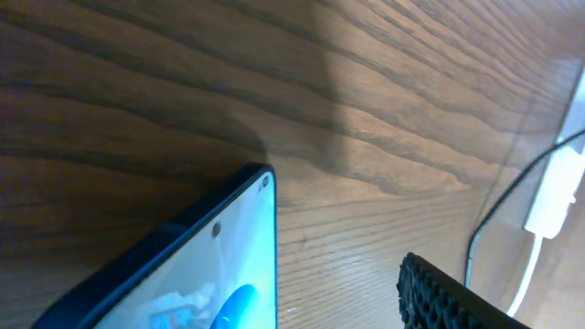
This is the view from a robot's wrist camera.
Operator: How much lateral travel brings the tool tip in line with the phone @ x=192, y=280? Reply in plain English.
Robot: 0.9 inches left to line up with the phone @ x=192, y=280.
